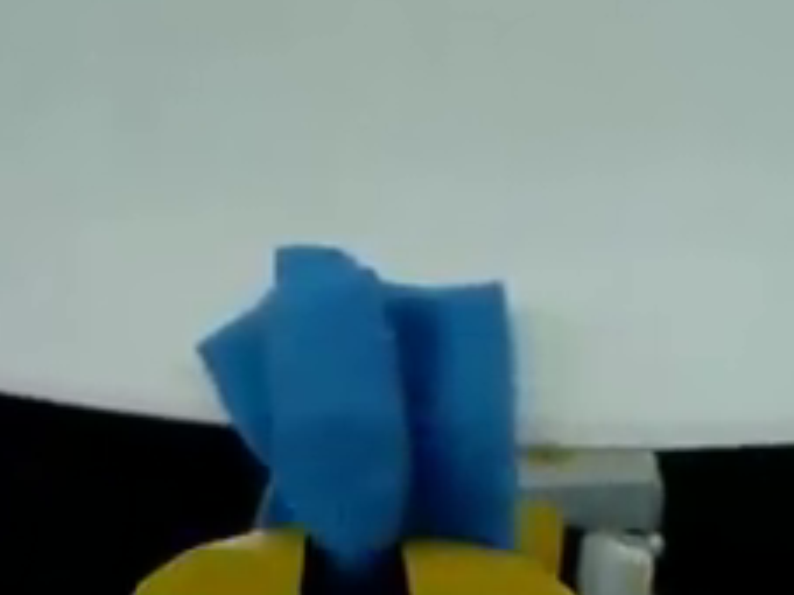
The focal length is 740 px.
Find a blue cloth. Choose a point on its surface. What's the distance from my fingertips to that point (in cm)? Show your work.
Where the fingertips would meet: at (378, 503), depth ~ 12.8 cm
Blue cloth: at (365, 386), depth ~ 10.9 cm
Ahead = object depth - fingertip depth = 10.9 - 12.8 = -1.9 cm
Right of the fingertips ~ -0.4 cm
Down from the fingertips ~ -2.8 cm
Distance = sqrt(ahead**2 + right**2 + down**2) = sqrt((-1.9)**2 + (-0.4)**2 + (-2.8)**2) = 3.4 cm
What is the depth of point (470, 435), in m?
0.111
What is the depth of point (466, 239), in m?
0.147
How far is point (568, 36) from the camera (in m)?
0.153
